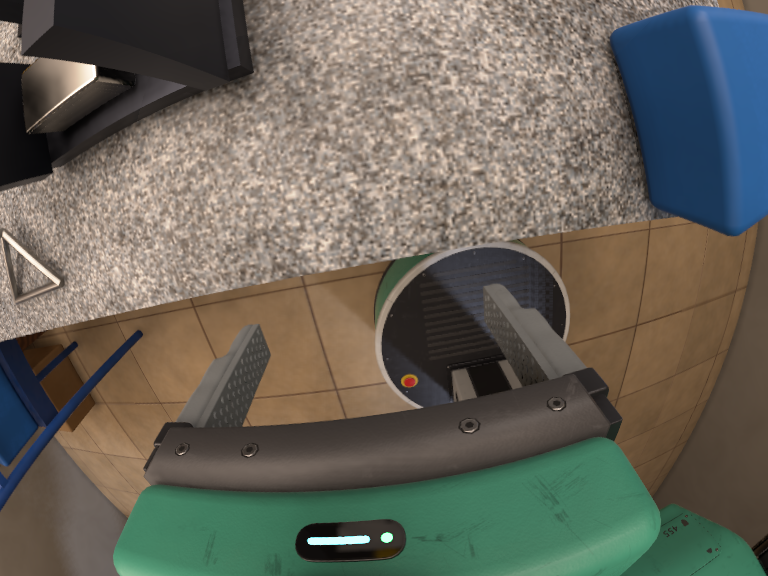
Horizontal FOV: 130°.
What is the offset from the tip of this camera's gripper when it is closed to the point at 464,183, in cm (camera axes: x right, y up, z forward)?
(7.0, 10.1, 9.3)

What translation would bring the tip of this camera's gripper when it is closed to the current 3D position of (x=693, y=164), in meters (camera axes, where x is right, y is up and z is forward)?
(0.249, 0.114, 0.011)

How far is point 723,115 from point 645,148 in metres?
0.102

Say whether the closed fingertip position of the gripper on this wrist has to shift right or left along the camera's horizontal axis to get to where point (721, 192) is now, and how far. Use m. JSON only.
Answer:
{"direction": "right", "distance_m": 0.257}

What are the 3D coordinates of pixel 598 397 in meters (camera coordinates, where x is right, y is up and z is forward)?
(0.061, -0.031, 0.079)

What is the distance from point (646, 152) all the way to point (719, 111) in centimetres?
10.2

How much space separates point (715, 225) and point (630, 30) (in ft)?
0.561

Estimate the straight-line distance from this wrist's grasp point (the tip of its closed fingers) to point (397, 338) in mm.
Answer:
729

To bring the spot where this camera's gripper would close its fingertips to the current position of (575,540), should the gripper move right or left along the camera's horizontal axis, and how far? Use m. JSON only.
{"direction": "right", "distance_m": 0.036}

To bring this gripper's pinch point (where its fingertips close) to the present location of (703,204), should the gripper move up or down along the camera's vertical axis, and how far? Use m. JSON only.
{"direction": "up", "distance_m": 0.084}

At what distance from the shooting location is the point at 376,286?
1115 mm

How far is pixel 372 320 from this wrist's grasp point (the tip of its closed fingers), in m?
1.006

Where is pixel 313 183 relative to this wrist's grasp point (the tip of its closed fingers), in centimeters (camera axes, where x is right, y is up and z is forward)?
(-4.9, 9.9, 9.0)

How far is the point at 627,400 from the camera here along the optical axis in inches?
56.11

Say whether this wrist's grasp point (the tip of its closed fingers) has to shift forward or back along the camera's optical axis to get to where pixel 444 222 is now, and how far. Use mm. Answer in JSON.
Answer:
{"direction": "forward", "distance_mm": 106}

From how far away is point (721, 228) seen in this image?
0.169 meters

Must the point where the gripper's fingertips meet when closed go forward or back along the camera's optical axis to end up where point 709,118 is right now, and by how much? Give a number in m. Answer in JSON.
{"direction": "back", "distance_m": 0.027}

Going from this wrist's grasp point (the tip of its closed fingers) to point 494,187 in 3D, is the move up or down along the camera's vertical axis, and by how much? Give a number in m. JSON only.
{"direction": "up", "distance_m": 0.099}

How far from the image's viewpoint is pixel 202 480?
0.060 metres

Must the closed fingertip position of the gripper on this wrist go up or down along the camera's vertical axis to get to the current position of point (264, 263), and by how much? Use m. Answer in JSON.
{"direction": "up", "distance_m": 0.038}
